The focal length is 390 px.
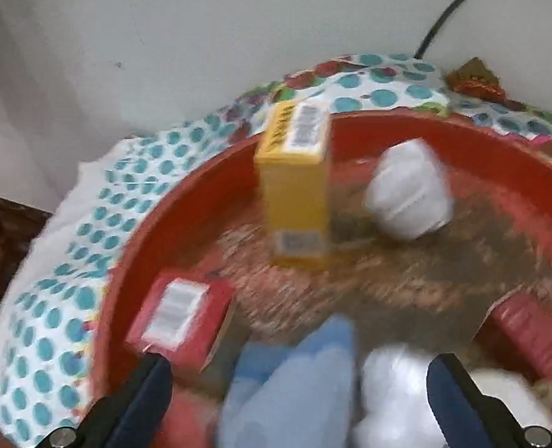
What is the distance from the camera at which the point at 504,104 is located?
340mm

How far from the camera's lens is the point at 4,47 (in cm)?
60.1

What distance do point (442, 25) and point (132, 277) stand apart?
0.369m

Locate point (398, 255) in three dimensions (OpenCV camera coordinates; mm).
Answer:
(77, 19, 233)

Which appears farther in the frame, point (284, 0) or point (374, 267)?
point (284, 0)

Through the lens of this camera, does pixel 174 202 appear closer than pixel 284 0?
Yes

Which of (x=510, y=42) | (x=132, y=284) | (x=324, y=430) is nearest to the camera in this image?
(x=324, y=430)

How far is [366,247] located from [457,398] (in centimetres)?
16.1

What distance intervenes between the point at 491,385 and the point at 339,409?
6.7 centimetres

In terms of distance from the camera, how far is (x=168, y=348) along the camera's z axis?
159 mm

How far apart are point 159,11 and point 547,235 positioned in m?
0.512

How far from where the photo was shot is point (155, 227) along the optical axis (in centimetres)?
22.4

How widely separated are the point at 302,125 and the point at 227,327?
0.336 ft

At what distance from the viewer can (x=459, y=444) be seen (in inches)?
2.94

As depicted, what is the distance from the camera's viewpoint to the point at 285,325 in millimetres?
209

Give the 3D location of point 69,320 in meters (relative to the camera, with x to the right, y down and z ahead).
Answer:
(-0.212, 0.093, 0.343)

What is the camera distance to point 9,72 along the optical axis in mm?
656

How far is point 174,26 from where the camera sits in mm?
461

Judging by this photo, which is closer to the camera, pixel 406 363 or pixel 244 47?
pixel 406 363

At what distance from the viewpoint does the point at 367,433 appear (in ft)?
0.450

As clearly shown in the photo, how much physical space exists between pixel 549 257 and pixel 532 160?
0.071 meters

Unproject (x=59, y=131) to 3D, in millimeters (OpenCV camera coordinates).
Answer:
(-484, -214, 748)

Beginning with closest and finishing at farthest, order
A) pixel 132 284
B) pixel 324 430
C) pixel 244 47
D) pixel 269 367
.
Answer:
pixel 324 430 < pixel 269 367 < pixel 132 284 < pixel 244 47
